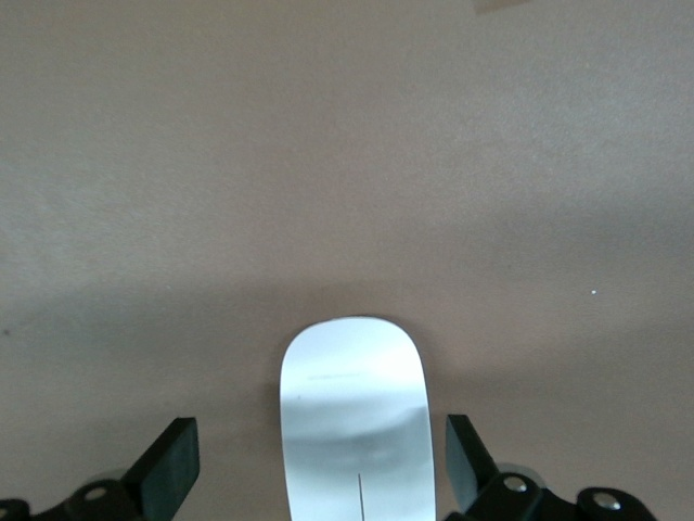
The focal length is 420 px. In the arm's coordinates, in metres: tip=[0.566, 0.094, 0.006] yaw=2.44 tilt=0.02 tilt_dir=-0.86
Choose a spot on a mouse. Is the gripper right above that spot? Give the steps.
Mouse: pixel (354, 403)
Spot straight below the gripper: (324, 419)
Error right in the picture: about 0.012 m
Error up in the picture: about 0.006 m
Picture right, in the arm's axes = (cos(yaw), sin(yaw)) = (cos(2.44), sin(2.44)) = (-0.764, 0.645)
Picture up, in the arm's axes = (-sin(yaw), cos(yaw)) = (-0.645, -0.764)
Move = error right * picture right + error up * picture up = 0.012 * (-0.764, 0.645) + 0.006 * (-0.645, -0.764) = (-0.013, 0.003) m
Target = tip + move = (0.566, 0.094) + (-0.013, 0.003) = (0.553, 0.097) m
Length of the move = sqrt((-0.013)^2 + 0.003^2) = 0.013 m
Lined up (within 0.02 m)? 0.013 < 0.02, so yes
